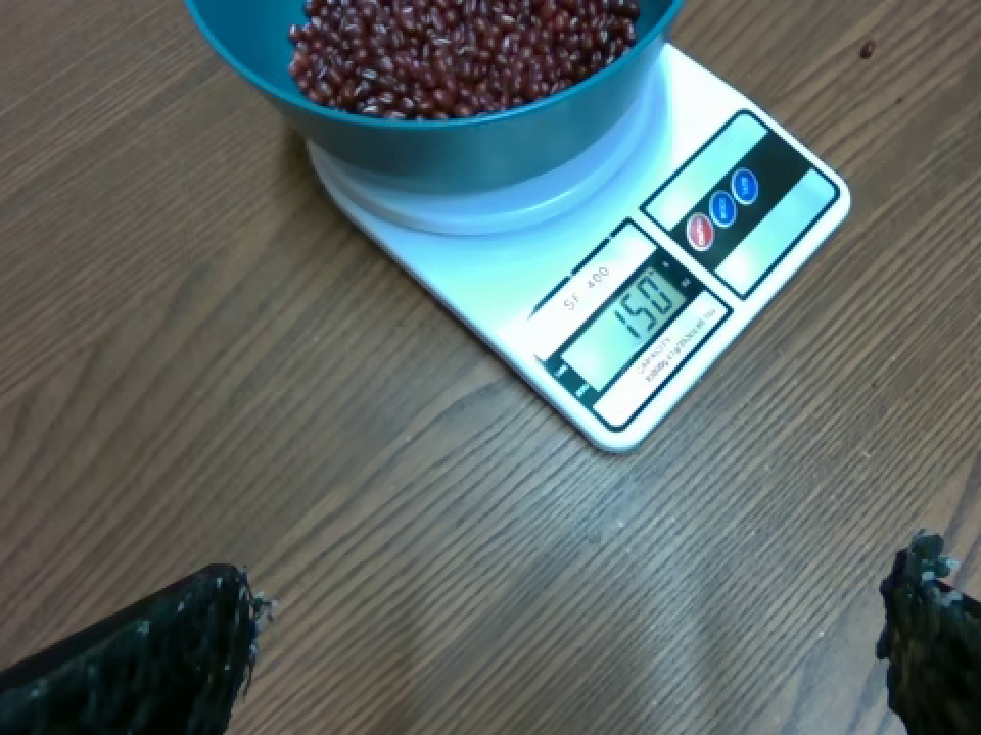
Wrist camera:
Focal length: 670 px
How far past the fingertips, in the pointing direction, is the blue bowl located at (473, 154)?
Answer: 0.139 m
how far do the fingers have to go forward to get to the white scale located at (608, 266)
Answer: 0.178 m
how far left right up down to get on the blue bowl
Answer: left by 0.031 m; up by 0.043 m
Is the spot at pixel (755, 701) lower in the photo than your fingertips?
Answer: yes
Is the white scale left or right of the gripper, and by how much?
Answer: right by 0.013 m
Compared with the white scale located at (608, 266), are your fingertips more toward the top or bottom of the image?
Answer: bottom
